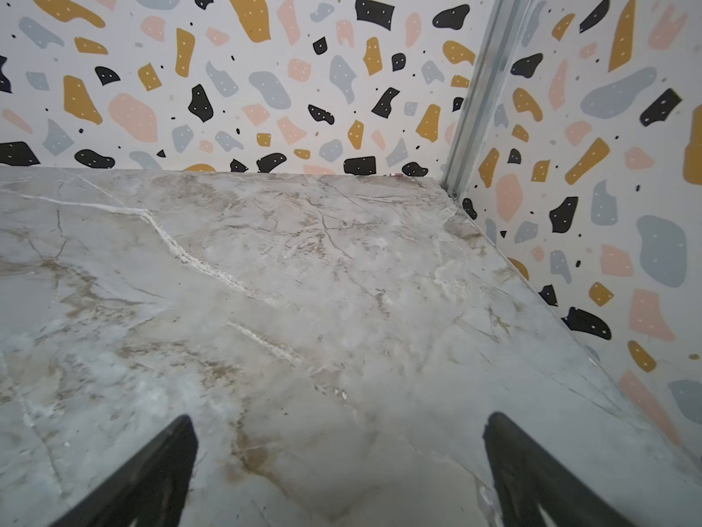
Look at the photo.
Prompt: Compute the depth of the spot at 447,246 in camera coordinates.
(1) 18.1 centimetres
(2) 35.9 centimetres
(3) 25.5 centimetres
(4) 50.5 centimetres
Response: 2

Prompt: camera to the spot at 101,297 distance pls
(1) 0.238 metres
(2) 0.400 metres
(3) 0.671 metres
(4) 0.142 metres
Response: 1

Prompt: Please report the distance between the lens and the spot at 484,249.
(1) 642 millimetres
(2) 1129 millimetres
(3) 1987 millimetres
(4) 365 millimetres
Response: 4

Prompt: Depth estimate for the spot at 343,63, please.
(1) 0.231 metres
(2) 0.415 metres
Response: 2

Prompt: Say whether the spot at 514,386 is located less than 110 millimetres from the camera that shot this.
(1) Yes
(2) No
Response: 2

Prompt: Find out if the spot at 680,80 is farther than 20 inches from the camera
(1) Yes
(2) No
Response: 2

